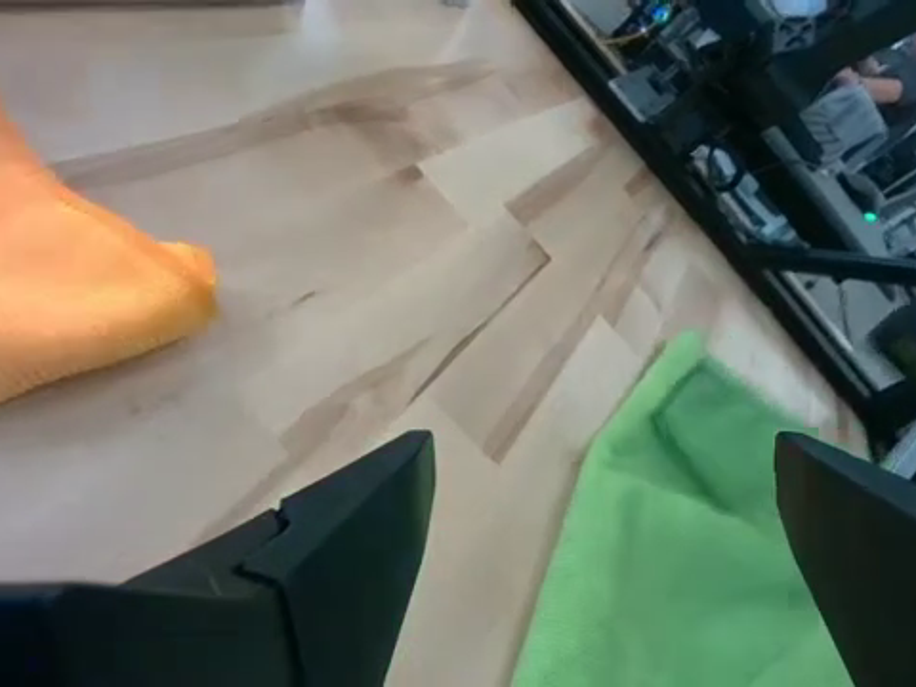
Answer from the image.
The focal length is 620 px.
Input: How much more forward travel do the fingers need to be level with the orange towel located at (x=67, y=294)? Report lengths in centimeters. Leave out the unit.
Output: 4.9
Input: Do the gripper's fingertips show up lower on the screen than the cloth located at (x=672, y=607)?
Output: no
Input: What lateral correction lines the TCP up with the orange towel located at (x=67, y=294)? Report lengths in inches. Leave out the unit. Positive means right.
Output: -5.1
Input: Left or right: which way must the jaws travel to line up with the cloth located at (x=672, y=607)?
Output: right
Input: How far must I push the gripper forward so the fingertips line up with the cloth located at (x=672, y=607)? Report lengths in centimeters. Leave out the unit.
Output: 12.8
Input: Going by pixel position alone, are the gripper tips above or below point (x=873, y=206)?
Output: below
